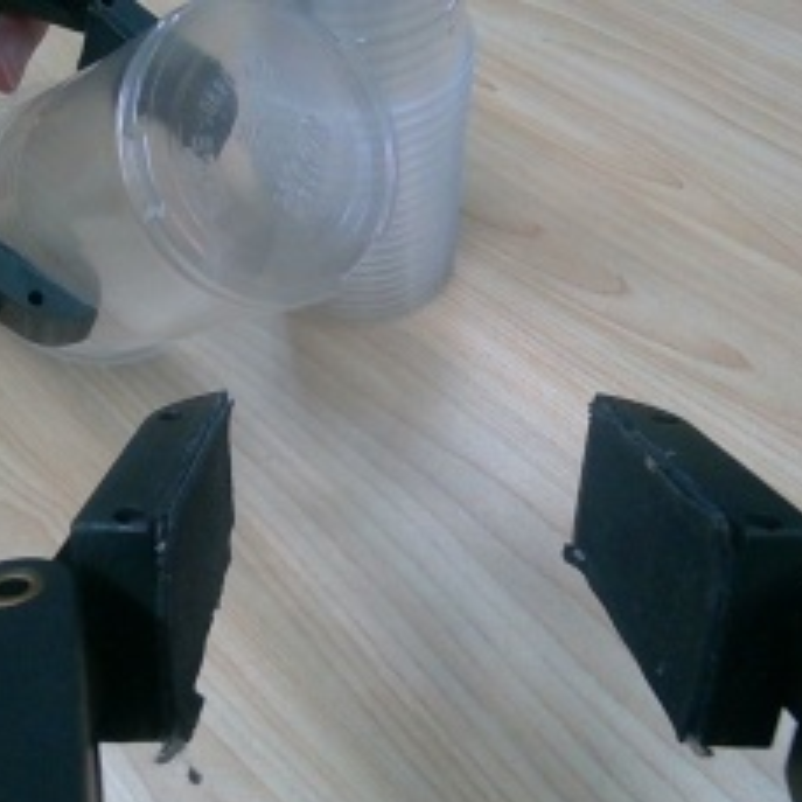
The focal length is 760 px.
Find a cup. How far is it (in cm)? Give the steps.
Pixel: (180, 180)
Edges: (116, 54), (252, 311)
Apparent size = sqrt((252 - 116)**2 + (311 - 54)**2) = 291 px
True size ~ 4.5 cm
Distance = focal length * true size / apparent size = 760 * 4.5 / 291 = 11.8 cm
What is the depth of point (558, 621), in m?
0.224
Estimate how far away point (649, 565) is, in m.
0.085
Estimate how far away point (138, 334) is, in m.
0.158
